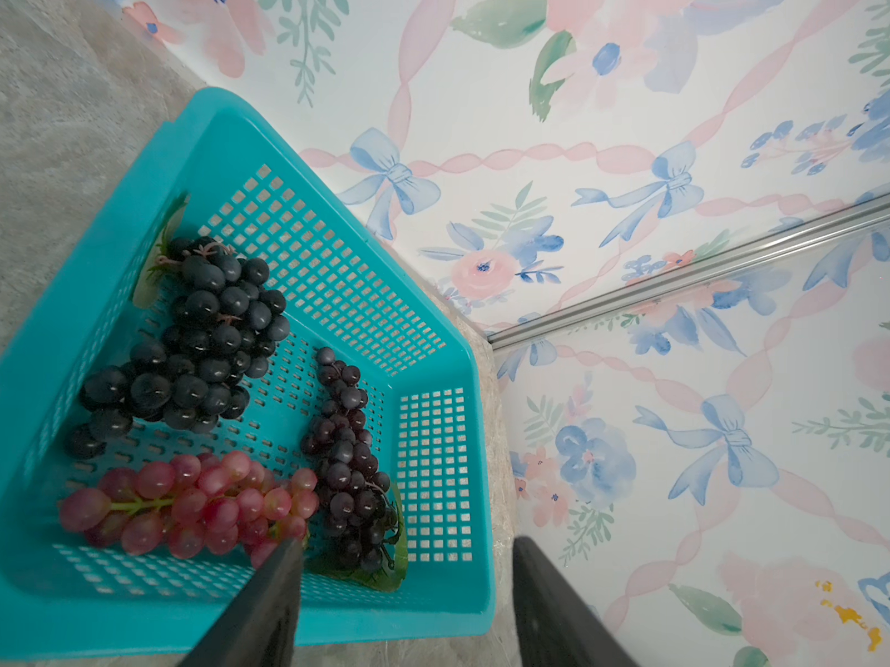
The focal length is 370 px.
Depth-wise, along the approach, the green leaf at column 503, row 24 lies in front of the fingers by 0.383 m.
Looking through the camera, the teal basket at column 18, row 591 is about 0.101 m away.
Seen from the hand camera, aiming at the green leaf at column 503, row 24 calls for a shift up.
Measured against the claw, the green leaf at column 503, row 24 lies right.
